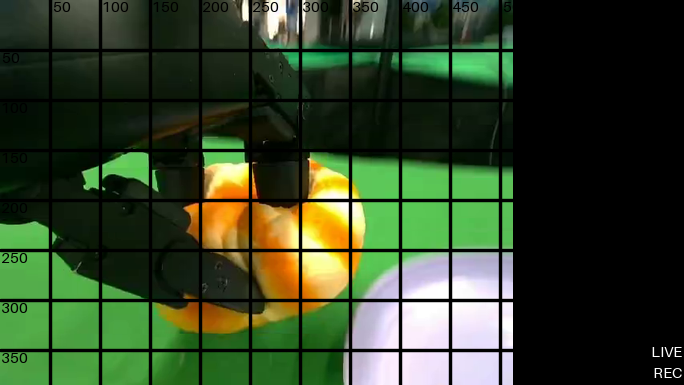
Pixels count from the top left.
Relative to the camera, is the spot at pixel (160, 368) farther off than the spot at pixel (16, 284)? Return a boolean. false
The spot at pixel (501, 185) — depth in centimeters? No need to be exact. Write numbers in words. thirty-three centimetres
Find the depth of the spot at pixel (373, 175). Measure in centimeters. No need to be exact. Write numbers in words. thirty-seven centimetres
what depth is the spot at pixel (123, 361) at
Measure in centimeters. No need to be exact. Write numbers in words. seventeen centimetres
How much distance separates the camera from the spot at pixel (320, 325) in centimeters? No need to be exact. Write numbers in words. nineteen centimetres
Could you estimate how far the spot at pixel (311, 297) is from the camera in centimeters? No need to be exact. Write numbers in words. thirteen centimetres
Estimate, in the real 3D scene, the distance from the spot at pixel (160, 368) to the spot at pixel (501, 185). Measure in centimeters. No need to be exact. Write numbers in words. thirty-six centimetres
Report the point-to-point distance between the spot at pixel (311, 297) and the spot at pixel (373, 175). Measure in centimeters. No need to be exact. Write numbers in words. twenty-eight centimetres
